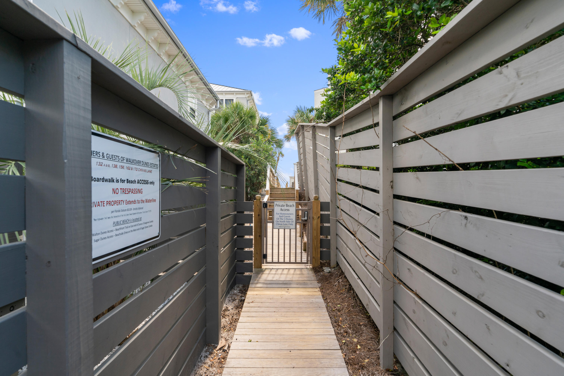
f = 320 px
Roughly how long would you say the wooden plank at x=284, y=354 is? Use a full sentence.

Based on the photo, the length of the wooden plank at x=284, y=354 is estimated at 1.05 meters.

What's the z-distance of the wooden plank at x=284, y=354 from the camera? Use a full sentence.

Looking through the camera, the wooden plank at x=284, y=354 is about 2.93 meters away.

